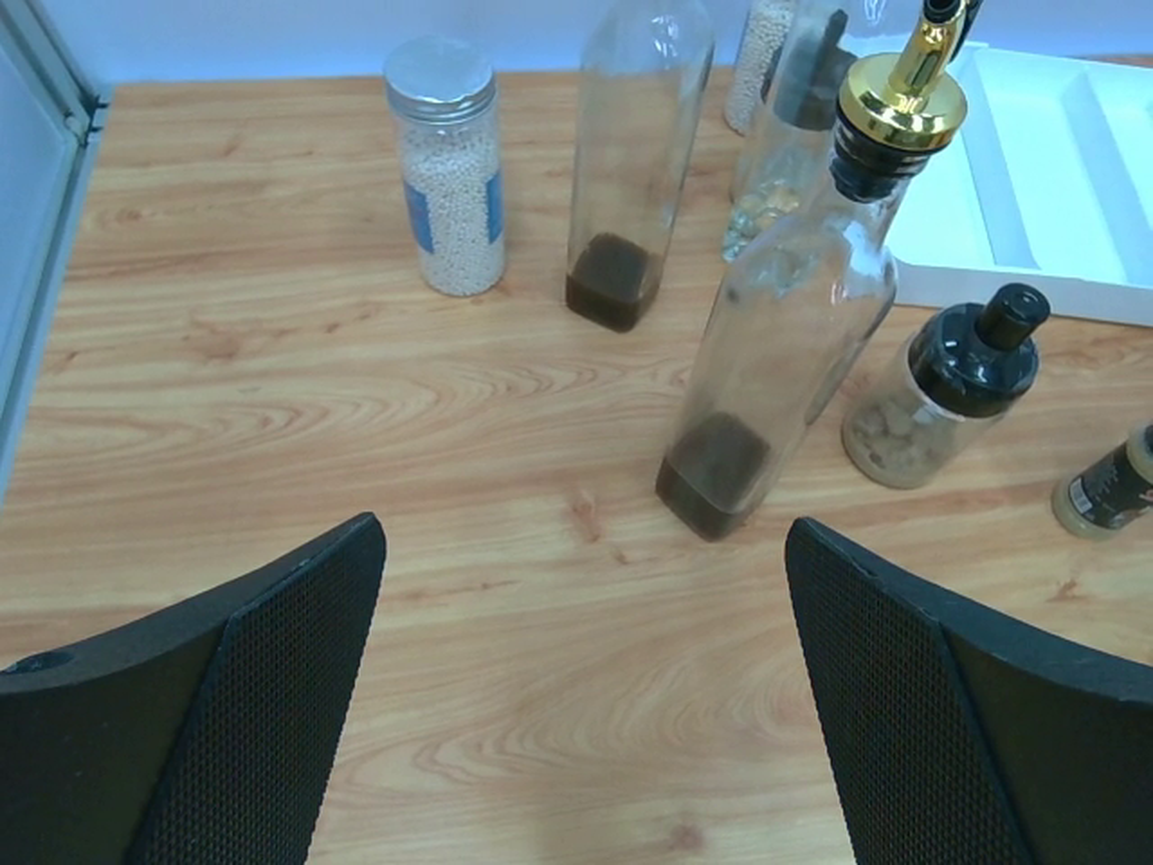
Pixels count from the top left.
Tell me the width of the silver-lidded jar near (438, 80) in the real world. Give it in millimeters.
55 mm
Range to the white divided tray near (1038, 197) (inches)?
22.2 in
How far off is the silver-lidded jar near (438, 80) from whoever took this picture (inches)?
14.2 in
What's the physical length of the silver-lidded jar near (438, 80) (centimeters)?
15.4 cm
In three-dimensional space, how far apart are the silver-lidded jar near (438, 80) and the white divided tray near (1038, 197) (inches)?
19.2 in
